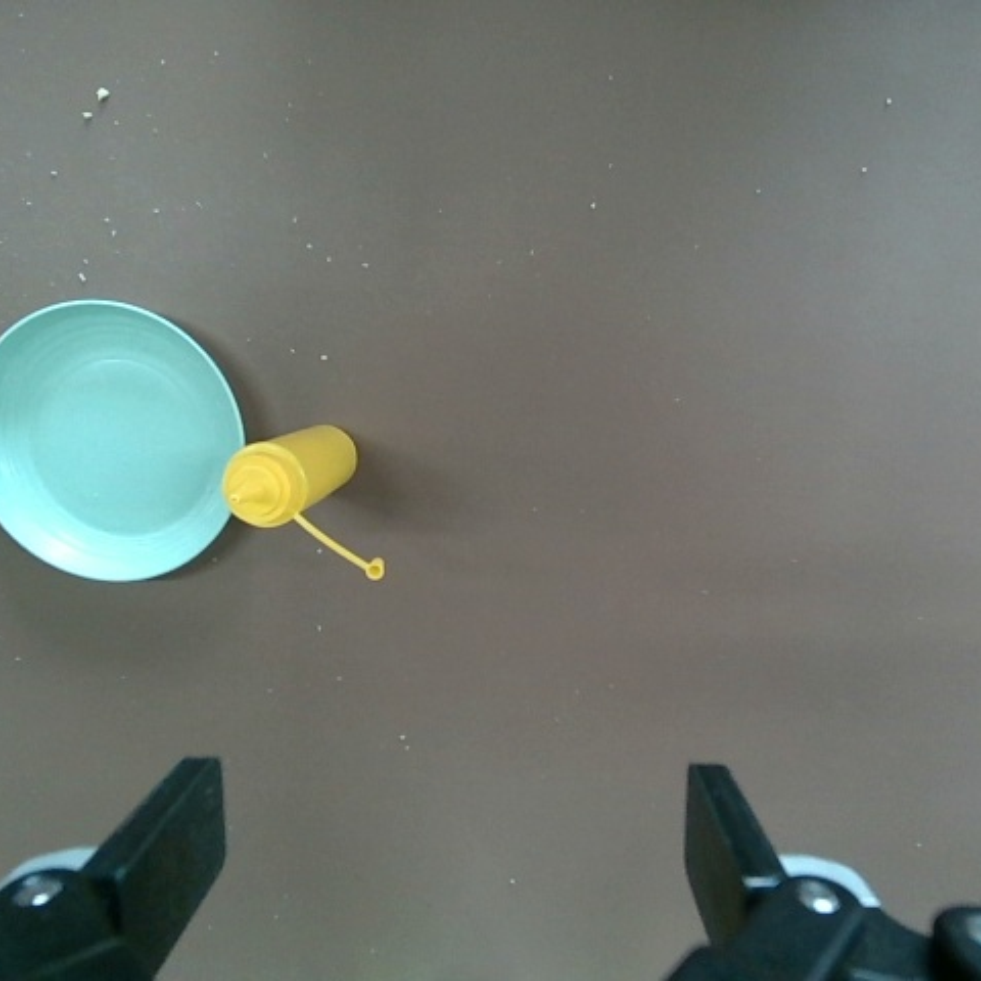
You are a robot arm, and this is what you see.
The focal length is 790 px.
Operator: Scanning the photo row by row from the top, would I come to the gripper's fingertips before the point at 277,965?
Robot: yes
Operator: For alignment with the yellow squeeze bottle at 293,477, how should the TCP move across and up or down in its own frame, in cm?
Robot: 10.7cm to the left, 3.7cm up
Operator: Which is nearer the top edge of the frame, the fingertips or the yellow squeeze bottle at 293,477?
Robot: the yellow squeeze bottle at 293,477
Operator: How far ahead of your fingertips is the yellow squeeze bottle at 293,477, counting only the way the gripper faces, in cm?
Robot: 27.6cm
